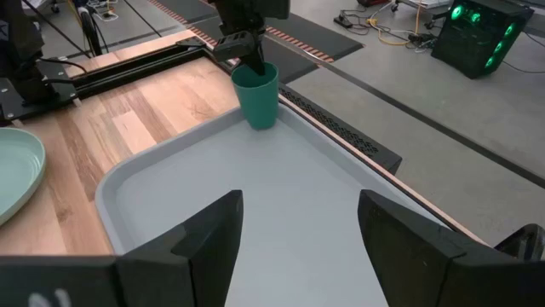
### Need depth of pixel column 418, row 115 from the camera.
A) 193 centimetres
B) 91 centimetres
A)

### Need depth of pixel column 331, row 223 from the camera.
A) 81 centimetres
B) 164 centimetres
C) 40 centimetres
C)

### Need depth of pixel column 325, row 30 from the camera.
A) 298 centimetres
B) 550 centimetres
A)

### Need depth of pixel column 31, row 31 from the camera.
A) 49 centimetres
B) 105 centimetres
A)

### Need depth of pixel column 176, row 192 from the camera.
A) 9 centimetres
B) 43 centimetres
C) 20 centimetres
B)

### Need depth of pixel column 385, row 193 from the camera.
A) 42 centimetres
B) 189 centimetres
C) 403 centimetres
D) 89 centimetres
A)

